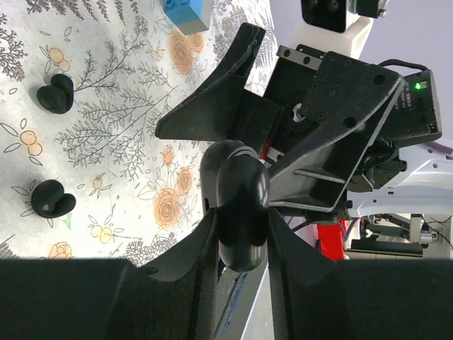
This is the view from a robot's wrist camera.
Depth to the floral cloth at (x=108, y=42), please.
The floral cloth at (x=108, y=42) sits 9.7 inches from the camera.

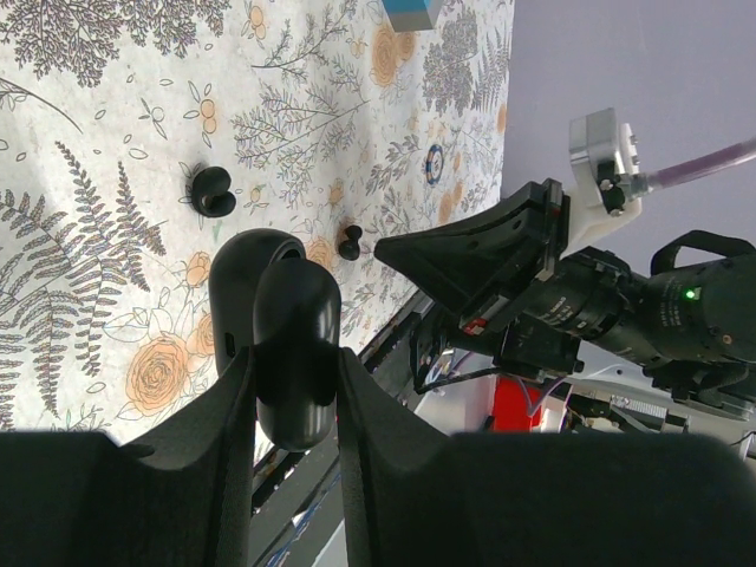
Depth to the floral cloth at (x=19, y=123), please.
The floral cloth at (x=19, y=123) sits 7.1 inches from the camera.

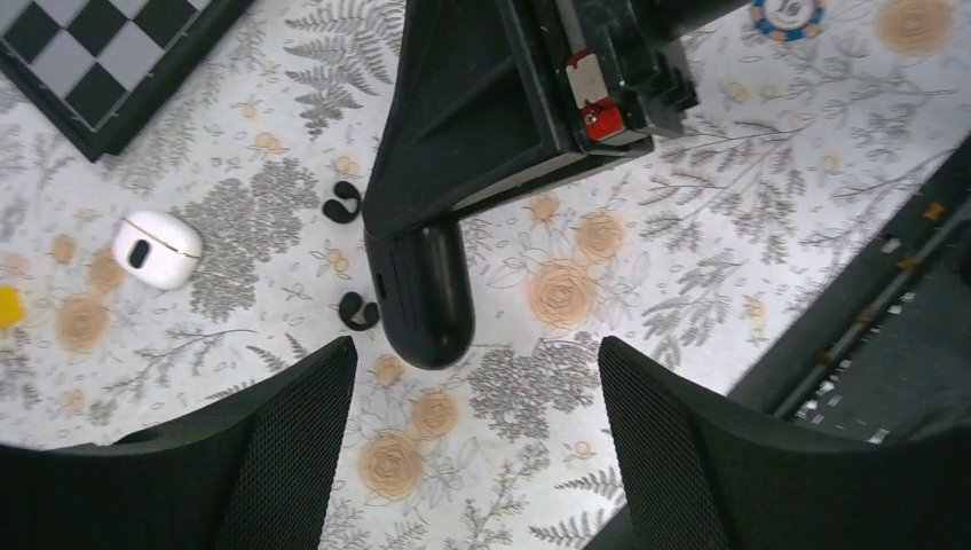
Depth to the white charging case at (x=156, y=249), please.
The white charging case at (x=156, y=249) sits 12.1 inches from the camera.

